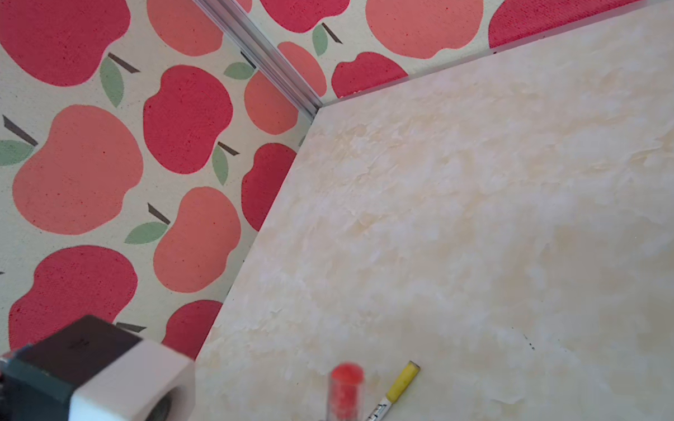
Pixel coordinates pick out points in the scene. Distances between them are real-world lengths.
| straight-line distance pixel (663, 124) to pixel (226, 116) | 66cm |
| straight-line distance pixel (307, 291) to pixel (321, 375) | 13cm |
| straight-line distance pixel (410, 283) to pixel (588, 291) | 17cm |
